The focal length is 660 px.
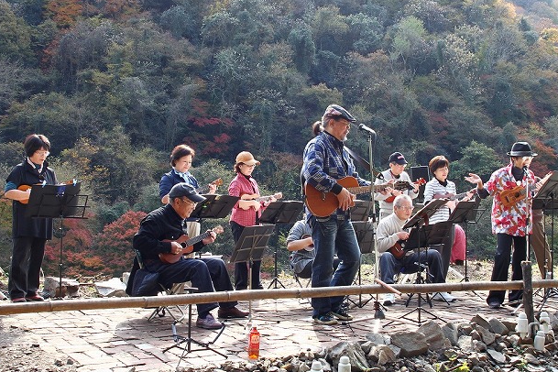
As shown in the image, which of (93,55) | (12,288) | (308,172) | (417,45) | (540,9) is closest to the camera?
(308,172)

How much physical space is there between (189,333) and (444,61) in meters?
27.4

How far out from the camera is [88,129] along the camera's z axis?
74.4 feet

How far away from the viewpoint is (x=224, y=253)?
677 inches

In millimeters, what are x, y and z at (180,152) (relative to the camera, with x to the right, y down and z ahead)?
(-1006, -340, 6717)

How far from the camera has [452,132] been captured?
2715 centimetres

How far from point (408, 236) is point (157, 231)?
111 inches

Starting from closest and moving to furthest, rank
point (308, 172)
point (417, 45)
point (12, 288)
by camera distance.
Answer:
point (308, 172), point (12, 288), point (417, 45)

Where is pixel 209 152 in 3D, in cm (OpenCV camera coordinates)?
(-257, -124, 2437)

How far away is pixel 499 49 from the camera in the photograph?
32021mm

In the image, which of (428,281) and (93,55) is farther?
(93,55)

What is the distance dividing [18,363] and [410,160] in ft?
71.4

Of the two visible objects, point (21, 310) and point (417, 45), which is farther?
point (417, 45)

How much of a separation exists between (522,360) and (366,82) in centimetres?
2315

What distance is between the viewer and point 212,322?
5.71 meters

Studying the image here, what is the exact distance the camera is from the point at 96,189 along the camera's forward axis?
19456 millimetres

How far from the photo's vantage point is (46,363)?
15.4ft

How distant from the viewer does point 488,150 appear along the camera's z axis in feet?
77.8

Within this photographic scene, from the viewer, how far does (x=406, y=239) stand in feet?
23.9

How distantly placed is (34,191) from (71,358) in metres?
2.02

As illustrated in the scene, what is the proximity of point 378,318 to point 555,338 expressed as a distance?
5.54ft

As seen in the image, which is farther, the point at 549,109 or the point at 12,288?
the point at 549,109

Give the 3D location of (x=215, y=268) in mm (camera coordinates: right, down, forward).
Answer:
(-572, 750, 5977)
